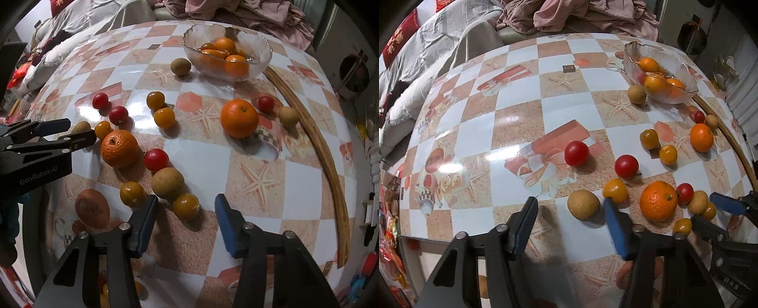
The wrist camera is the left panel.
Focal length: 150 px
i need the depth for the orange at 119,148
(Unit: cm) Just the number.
11.5
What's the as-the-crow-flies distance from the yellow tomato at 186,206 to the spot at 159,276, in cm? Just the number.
7.7
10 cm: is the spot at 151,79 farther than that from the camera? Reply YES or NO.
YES
